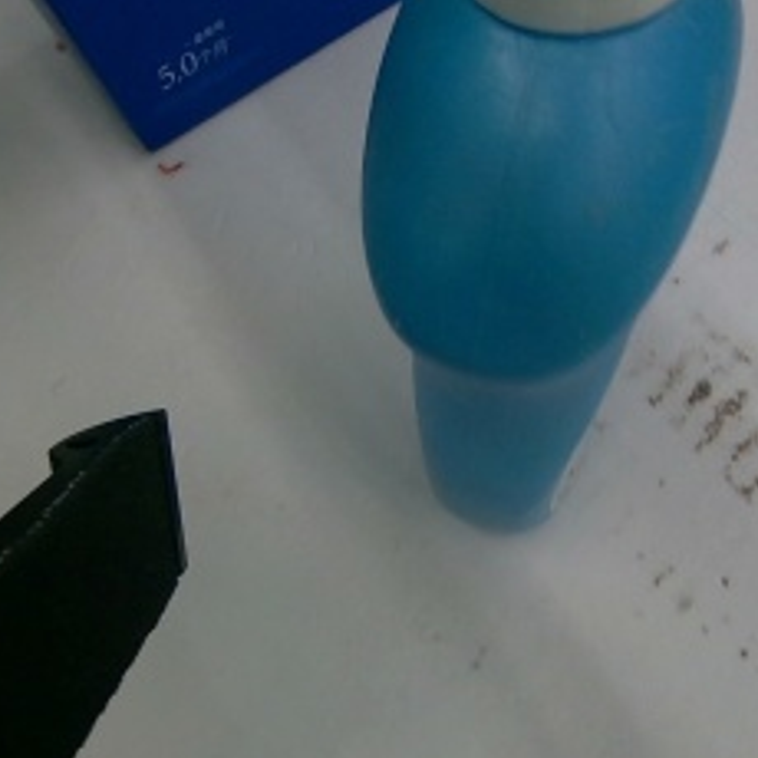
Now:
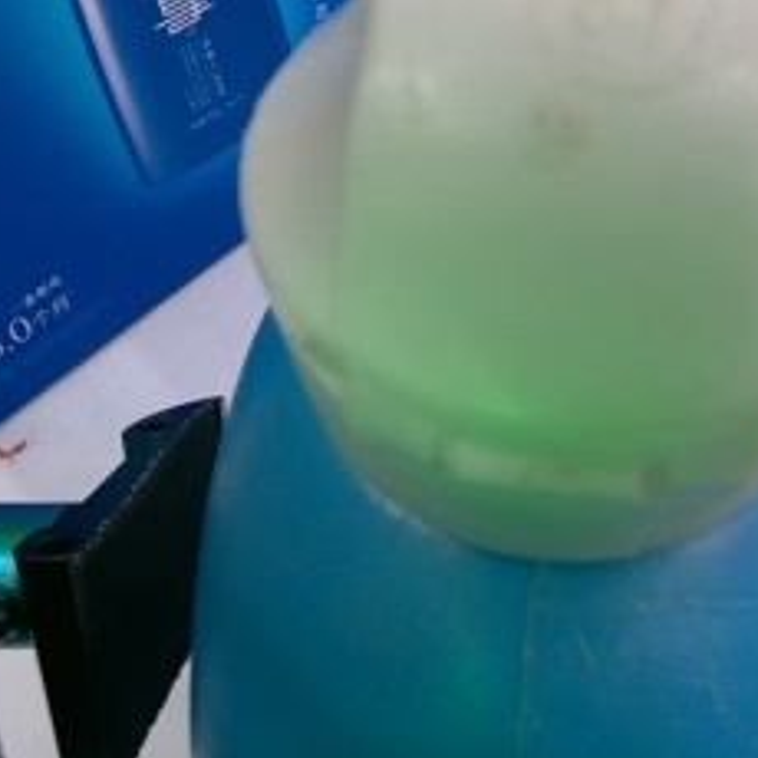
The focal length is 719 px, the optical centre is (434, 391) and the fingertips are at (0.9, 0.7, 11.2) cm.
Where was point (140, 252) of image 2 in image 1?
[285, 11]
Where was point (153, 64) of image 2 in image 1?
out of view
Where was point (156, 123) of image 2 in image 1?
out of view
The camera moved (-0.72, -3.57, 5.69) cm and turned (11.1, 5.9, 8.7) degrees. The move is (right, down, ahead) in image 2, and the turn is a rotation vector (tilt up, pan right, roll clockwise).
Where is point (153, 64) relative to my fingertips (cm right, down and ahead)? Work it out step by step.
In image 1: out of view, so can't triangulate
Depth ≈ 21.3 cm
Right of the camera = (x - centre x) × depth / focal length = (153 - 434) × 21.3 / 719 = -8.3 cm
Down from the camera = (y - centre y) × depth / focal length = (64 - 391) × 21.3 / 719 = -9.7 cm
From the fingertips = (right, down, depth) - fingertips = (-8.3, -9.7, 21.3) - (0.9, 0.7, 11.2) = (-9.2, -10.4, 10.1) cm
Would closing now pinch that exact spot? no
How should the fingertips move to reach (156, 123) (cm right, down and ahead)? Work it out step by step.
In image 1: out of view, so can't triangulate
Depth ≈ 22.5 cm
Right of the camera = (x - centre x) × depth / focal length = (156 - 434) × 22.5 / 719 = -8.7 cm
Down from the camera = (y - centre y) × depth / focal length = (123 - 391) × 22.5 / 719 = -8.4 cm
From the fingertips = (right, down, depth) - fingertips = (-8.7, -8.4, 22.5) - (0.9, 0.7, 11.2) = (-9.6, -9.1, 11.3) cm
Would closing now pinch that exact spot? no
